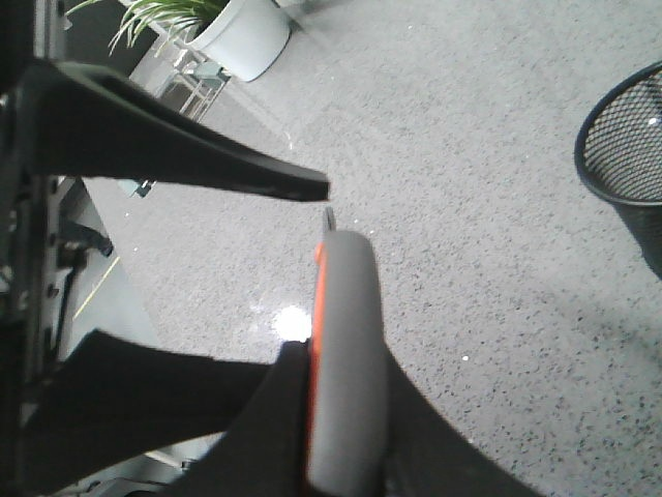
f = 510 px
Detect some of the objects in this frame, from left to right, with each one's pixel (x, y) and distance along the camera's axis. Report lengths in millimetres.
white plant pot: [247, 36]; 958 mm
black mesh cup: [619, 145]; 281 mm

